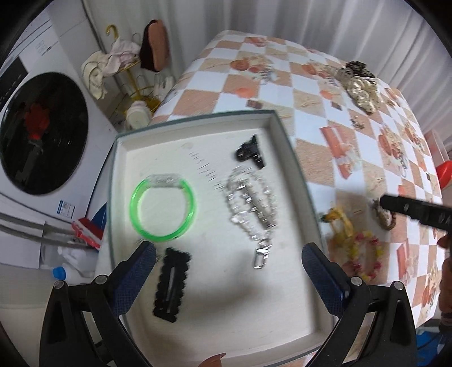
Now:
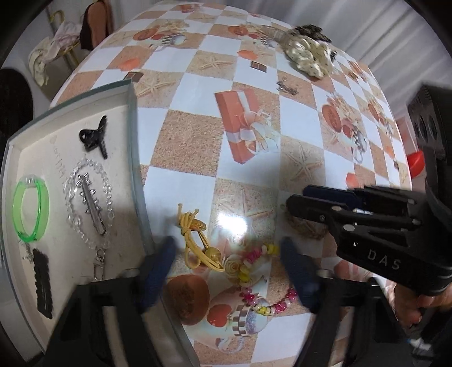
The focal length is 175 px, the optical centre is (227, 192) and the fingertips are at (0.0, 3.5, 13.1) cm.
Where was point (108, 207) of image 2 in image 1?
[272, 206]
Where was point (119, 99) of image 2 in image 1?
[260, 123]
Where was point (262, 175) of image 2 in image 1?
[356, 187]
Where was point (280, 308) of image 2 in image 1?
[372, 276]
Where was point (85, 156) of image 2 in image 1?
[239, 165]
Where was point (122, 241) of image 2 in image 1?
[284, 233]
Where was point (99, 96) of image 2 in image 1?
[244, 117]
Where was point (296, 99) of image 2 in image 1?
[363, 132]
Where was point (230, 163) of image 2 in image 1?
[340, 179]
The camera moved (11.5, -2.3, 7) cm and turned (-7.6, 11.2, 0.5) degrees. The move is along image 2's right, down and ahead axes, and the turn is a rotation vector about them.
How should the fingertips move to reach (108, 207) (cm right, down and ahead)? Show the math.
In image 1: (272, 206)
Lens distortion: too large to triangulate
Depth by eye ~ 12.7 cm
Right of the camera ~ -10.5 cm
Down from the camera ~ 1.3 cm
Offset = (right, down, depth) - fingertips = (-10.5, 1.3, 12.7) - (0.0, 3.5, 13.1) = (-10.5, -2.2, -0.4) cm
If I closed now, would that point be between the fingertips? no
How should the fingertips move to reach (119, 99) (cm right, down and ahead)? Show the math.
In image 1: (260, 123)
Lens distortion: too large to triangulate
Depth by eye ~ 14.0 cm
Right of the camera ~ -11.6 cm
Down from the camera ~ -9.9 cm
Offset = (right, down, depth) - fingertips = (-11.6, -9.9, 14.0) - (0.0, 3.5, 13.1) = (-11.6, -13.4, 0.9) cm
If I closed now, would that point be between the fingertips? no
